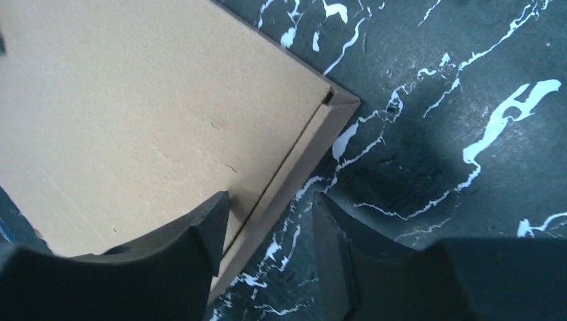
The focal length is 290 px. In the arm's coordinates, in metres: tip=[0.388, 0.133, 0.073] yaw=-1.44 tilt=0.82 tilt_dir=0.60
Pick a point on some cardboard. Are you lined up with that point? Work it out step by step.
Cardboard: at (164, 110)
Where the gripper would land, going straight down: (268, 197)
Offset right in the picture ≈ -0.062 m
Offset up in the picture ≈ 0.045 m
Picture right, in the arm's axes = (cos(yaw), sin(yaw)) = (cos(-1.44), sin(-1.44)) = (0.130, -0.991)
Picture up, in the arm's axes = (-sin(yaw), cos(yaw)) = (0.991, 0.130)
Move = offset right · picture right + offset up · picture up = -0.062 · (0.130, -0.991) + 0.045 · (0.991, 0.130) = (0.037, 0.067) m
New position = tip + move = (0.388, 0.133) + (0.037, 0.067) = (0.425, 0.200) m
Length of the move = √(0.037² + 0.067²) = 0.077 m
Lined up (within 0.02 m)? 0.077 ≥ 0.02, so no
